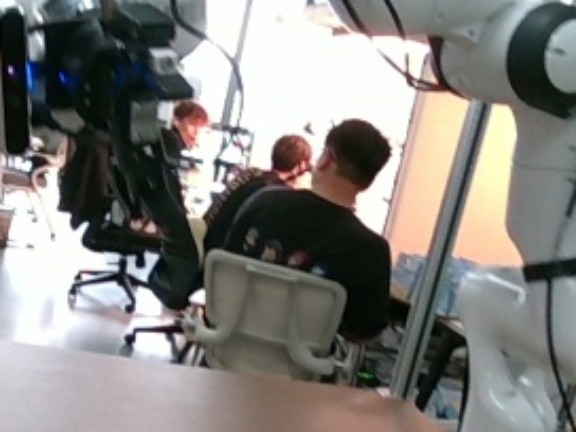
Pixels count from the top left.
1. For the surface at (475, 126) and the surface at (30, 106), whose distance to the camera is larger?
the surface at (475, 126)
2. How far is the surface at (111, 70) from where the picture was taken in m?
around 0.56 m
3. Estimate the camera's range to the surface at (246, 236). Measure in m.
around 2.51 m
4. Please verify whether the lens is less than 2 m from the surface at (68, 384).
yep
